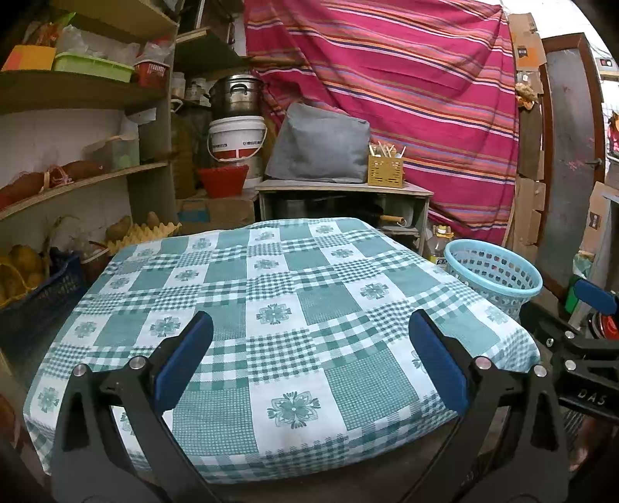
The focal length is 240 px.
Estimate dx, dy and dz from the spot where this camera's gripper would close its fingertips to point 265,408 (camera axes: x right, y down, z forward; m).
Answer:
(-0.041, 0.115, 0.051)

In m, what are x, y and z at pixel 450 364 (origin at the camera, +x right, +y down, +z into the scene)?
(0.050, 0.042, 0.066)

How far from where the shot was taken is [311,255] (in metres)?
0.50

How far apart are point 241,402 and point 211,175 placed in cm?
90.0

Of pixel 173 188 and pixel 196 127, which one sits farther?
pixel 196 127

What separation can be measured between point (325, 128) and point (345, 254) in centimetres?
70.8

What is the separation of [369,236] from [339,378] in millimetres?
415

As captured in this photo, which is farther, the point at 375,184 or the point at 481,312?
the point at 375,184

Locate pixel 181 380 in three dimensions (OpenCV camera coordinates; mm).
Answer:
(-49, 52, 72)

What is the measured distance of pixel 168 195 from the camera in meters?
0.84

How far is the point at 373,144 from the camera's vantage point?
119.6 cm

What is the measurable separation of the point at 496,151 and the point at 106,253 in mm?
2066

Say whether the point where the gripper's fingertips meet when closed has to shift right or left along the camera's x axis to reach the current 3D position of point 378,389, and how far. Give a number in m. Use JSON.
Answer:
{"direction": "right", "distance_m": 0.069}

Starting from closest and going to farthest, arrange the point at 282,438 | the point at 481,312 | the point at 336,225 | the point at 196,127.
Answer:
the point at 282,438, the point at 481,312, the point at 336,225, the point at 196,127

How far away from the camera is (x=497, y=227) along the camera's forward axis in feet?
4.47

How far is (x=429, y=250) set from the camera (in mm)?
1250

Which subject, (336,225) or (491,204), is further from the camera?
(491,204)

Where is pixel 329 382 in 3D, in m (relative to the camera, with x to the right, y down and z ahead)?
(0.020, 0.136, 0.213)

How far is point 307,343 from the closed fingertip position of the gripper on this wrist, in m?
0.15

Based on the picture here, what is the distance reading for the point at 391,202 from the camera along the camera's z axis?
43.25 inches

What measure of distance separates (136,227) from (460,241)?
1.16 m

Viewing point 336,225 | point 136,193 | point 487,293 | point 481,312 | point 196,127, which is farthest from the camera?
point 196,127

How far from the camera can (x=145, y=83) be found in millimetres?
541

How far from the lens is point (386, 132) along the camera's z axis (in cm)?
115.9

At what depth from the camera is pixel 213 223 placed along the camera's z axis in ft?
2.95

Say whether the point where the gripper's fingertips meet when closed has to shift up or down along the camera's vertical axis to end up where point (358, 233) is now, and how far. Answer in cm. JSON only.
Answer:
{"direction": "up", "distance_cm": 6.8}

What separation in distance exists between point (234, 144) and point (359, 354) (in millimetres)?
1083
